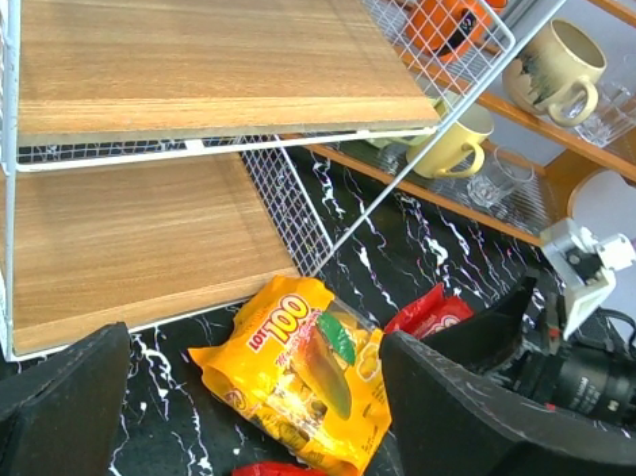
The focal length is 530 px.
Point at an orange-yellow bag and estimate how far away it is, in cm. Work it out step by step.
Location: (297, 368)
Edges: (238, 314), (385, 431)
Apparent span = sqrt((385 - 238)^2 + (431 - 314)^2) = 188 px
Real span: about 17.1 cm
Depth = focal length * real span / apparent span = 530 * 17.1 / 188 = 48.2 cm
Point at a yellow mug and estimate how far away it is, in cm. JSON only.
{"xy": [466, 135], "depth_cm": 66.2}
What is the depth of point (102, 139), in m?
0.267
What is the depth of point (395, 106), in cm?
36.9
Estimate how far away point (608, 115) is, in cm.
66.1
